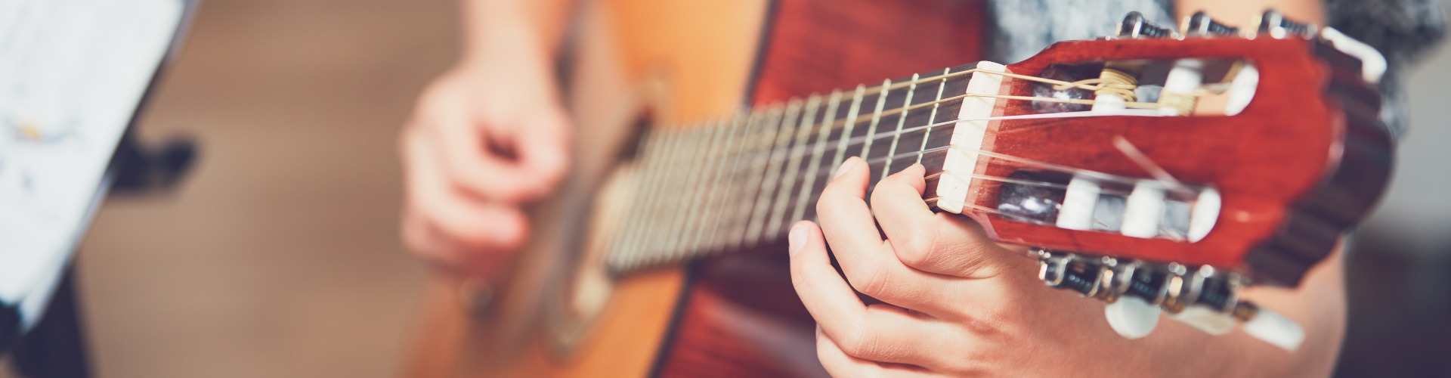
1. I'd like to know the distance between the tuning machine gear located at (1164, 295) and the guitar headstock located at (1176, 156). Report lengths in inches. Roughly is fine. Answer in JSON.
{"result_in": 2}
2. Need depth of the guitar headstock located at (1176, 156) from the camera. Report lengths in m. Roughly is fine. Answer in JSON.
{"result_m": 0.41}
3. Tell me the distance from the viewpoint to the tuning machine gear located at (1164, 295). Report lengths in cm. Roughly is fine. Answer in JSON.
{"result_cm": 41}
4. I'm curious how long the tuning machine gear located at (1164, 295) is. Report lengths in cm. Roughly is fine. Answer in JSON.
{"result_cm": 9}
